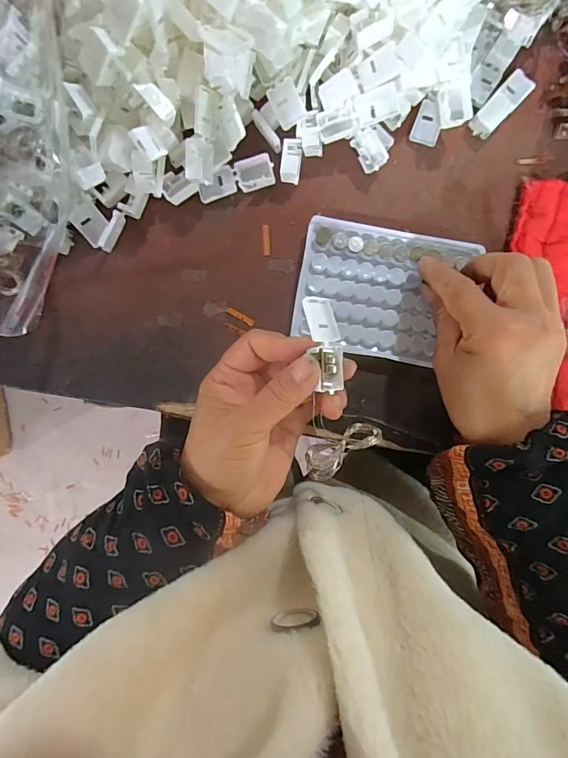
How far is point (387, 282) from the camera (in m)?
0.303
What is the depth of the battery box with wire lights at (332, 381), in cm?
24.7
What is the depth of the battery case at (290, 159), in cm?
30.0
